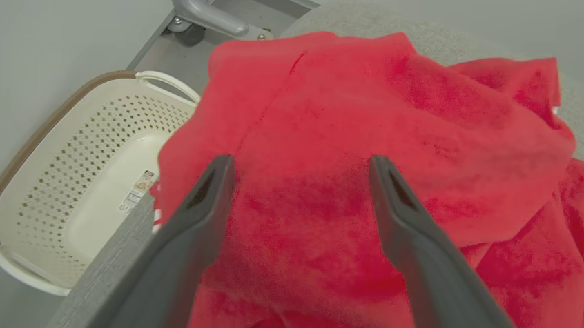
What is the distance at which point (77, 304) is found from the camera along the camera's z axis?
8.90 inches

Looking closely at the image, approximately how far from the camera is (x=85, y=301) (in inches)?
8.92

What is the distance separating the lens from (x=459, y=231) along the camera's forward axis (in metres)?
0.12

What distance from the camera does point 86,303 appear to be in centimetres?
22.5

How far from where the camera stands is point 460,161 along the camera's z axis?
12.2 centimetres
